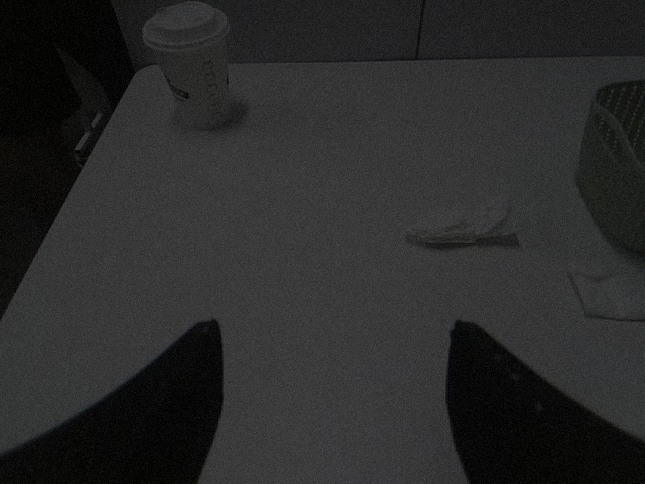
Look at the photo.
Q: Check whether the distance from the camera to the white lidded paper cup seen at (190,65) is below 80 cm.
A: Yes
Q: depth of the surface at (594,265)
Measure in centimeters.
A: 43.8 cm
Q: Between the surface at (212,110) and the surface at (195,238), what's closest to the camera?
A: The surface at (195,238)
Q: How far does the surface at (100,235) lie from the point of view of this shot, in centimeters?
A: 47.4 cm
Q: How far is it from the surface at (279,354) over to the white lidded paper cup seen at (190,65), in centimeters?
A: 31.3 cm
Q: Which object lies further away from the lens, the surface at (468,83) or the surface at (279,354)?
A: The surface at (468,83)
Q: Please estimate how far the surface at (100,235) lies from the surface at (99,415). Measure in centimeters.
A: 43.5 cm
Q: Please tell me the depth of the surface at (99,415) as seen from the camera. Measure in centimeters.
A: 7.8 cm
